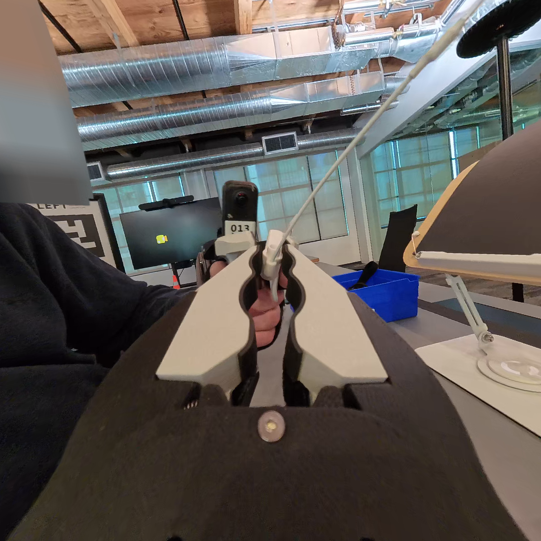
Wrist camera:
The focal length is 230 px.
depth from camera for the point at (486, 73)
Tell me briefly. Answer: About 10.6ft from the camera.
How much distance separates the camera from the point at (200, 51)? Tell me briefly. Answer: 7.5ft.
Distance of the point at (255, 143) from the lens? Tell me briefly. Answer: 14.9ft or so.
